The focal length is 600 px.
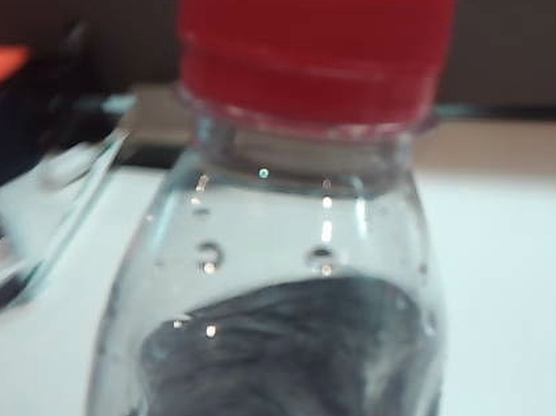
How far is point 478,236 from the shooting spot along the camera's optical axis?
0.436m

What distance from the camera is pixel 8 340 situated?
0.469m

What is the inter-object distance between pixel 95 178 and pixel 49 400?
275 mm

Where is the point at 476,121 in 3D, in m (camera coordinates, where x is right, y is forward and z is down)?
(0.196, 0.579, -0.085)

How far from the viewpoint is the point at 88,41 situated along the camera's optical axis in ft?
2.439

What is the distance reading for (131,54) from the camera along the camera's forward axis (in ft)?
2.386

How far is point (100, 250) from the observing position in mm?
545

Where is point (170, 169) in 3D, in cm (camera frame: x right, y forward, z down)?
(-11.5, 65.1, -4.2)

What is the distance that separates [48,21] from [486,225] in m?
0.594

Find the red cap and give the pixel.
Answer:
[314, 17]

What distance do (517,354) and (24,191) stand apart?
0.541 m

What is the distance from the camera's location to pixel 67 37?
744 mm

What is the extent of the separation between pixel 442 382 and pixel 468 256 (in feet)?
0.383

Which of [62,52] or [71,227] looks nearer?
[71,227]

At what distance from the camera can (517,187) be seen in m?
0.475

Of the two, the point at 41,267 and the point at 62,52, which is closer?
the point at 41,267

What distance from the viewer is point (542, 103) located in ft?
1.730
